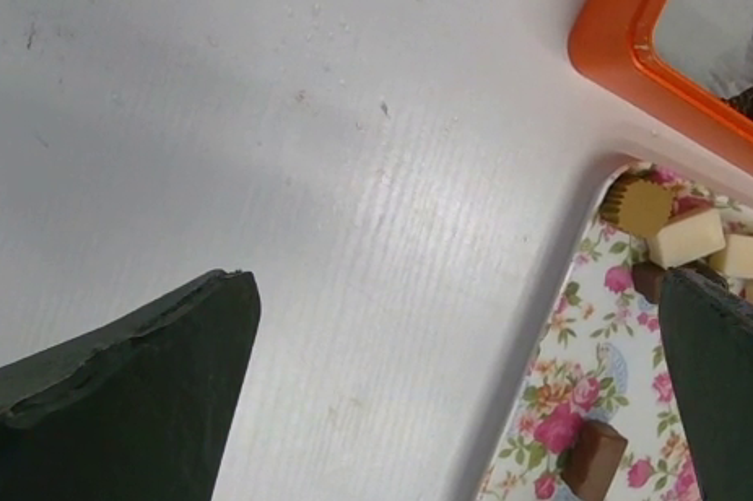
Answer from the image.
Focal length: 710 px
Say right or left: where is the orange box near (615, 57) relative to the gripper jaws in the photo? right
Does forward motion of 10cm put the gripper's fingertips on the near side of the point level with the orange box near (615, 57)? yes
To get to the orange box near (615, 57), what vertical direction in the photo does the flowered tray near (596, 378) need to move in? up
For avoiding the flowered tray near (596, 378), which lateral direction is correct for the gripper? left
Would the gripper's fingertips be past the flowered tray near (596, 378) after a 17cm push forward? yes
